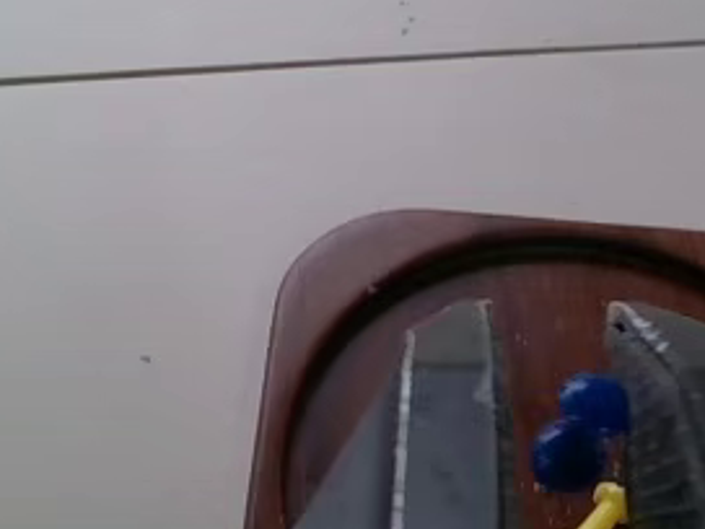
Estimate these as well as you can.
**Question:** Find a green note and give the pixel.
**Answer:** no green note in this image

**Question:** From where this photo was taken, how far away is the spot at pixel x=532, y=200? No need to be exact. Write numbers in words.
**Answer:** nineteen centimetres

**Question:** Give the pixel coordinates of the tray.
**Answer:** x=335, y=320

